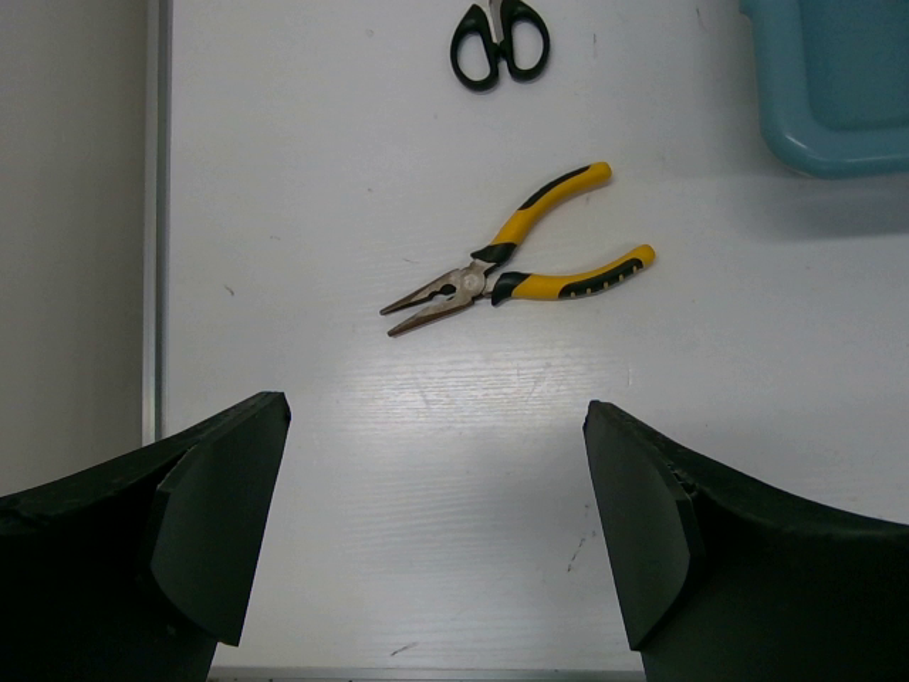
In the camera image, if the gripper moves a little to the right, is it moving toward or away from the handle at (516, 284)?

toward

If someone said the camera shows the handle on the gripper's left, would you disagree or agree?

disagree

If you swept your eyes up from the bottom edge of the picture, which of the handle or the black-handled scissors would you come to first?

the handle

